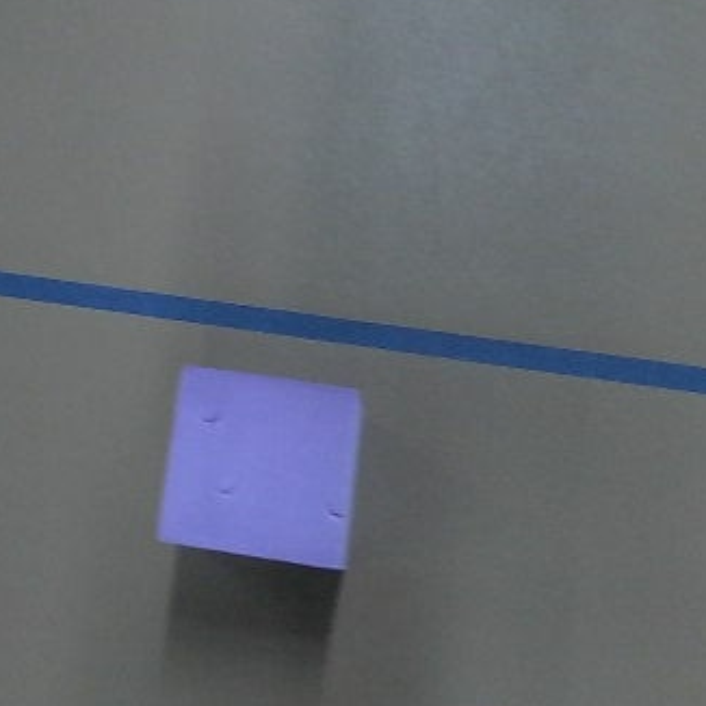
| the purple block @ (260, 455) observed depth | 327 millimeters |
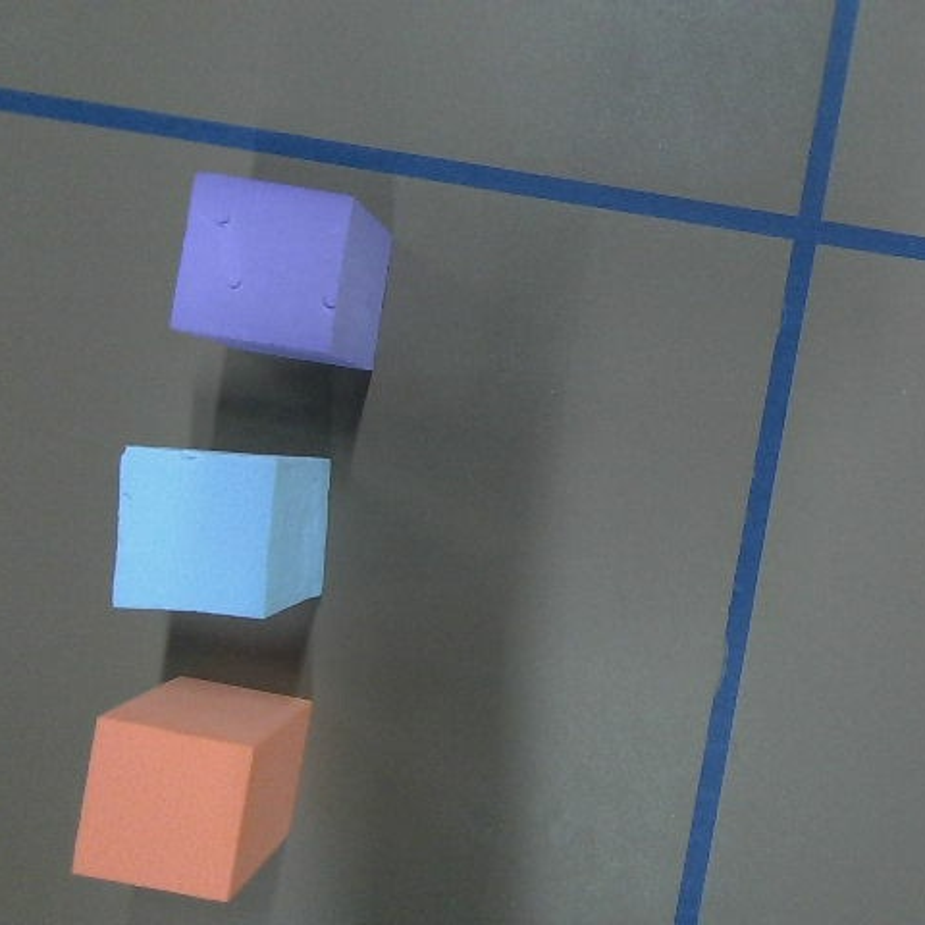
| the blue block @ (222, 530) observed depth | 311 millimeters |
